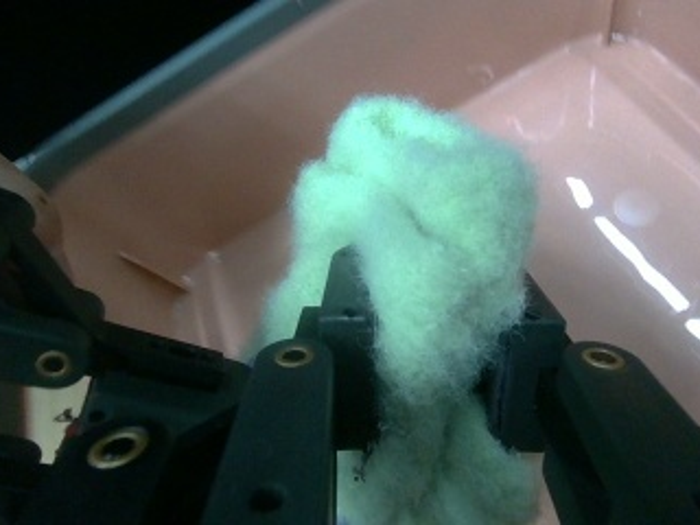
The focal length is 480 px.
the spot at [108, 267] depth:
0.20 meters.
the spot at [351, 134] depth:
0.08 meters.
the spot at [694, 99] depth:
0.18 meters.
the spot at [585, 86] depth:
0.20 meters.
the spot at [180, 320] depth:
0.23 meters.
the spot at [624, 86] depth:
0.19 meters.
